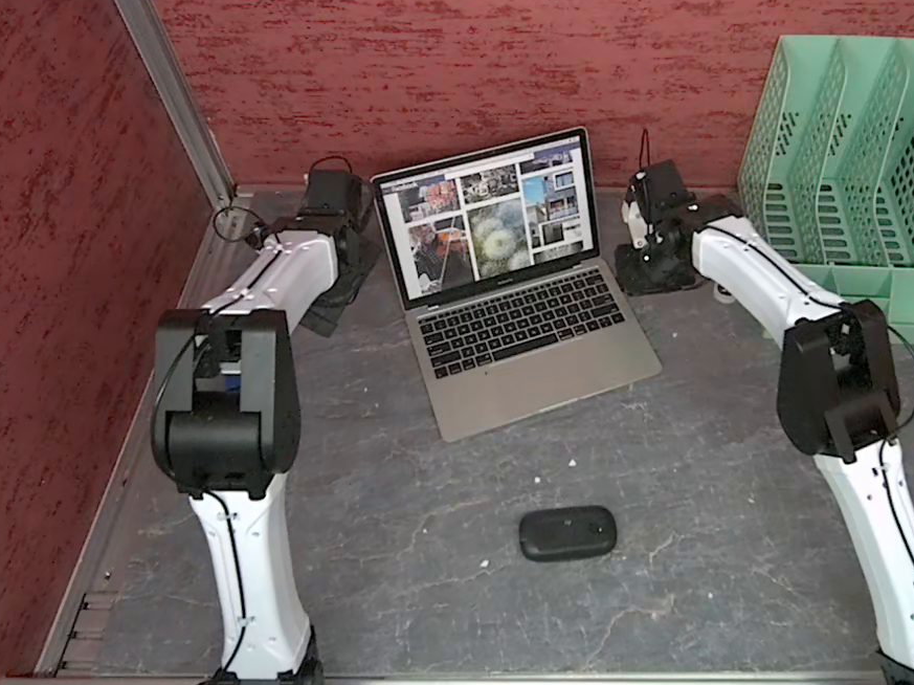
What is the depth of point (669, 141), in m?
1.198
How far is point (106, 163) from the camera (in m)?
0.953
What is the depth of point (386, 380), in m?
1.012
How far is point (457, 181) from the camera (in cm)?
101.6
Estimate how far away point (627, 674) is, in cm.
79.1
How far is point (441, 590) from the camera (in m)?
0.844
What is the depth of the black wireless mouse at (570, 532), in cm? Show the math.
Opposite edges: (520, 532), (619, 532)
Physical size ≈ 11.3 cm
Size in the image = 619 − 520 = 99 px
Focal length ≈ 760 px
Distance from the camera = focal length × physical size / size in the image = 760 × 11.3 / 99 = 86.7 cm
